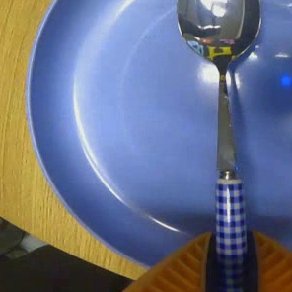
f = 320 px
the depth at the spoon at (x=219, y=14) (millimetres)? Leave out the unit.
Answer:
123
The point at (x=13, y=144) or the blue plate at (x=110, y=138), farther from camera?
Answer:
point at (x=13, y=144)
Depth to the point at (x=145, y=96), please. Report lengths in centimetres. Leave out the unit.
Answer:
16.4
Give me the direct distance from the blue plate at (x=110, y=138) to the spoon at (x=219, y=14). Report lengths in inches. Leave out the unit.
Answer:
3.7
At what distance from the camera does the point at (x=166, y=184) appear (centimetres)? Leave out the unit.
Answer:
17.2
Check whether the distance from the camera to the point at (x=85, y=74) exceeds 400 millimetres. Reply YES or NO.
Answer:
NO
